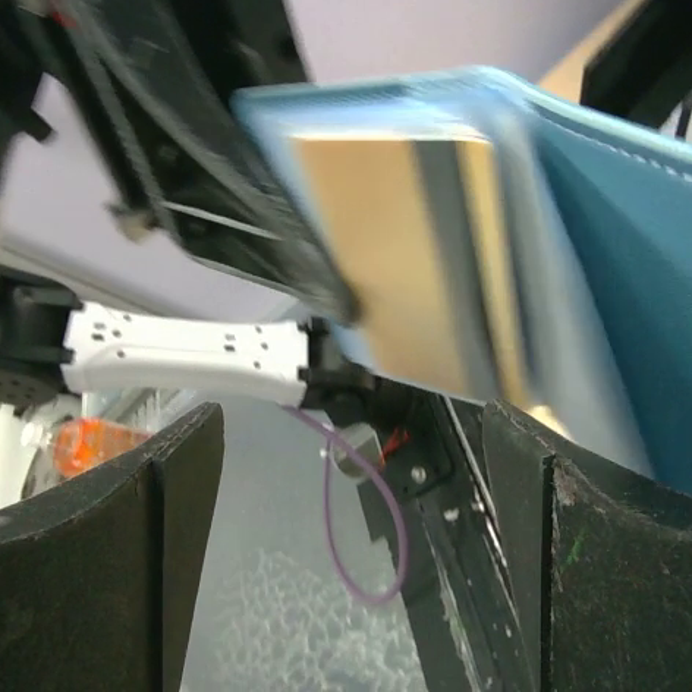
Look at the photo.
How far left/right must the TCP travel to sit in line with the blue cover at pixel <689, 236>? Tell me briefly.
From here, 61 mm right.
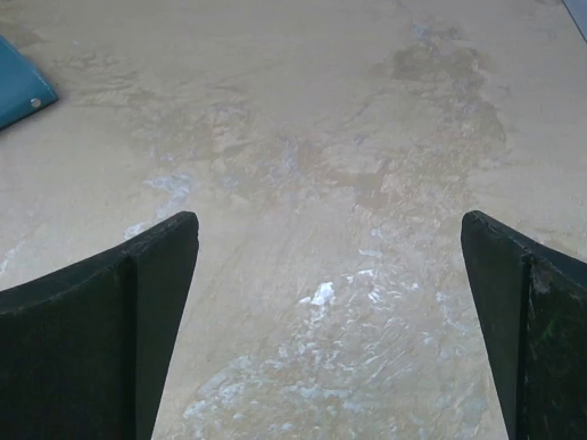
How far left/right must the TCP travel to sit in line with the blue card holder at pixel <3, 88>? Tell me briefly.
From here, 234 mm left.
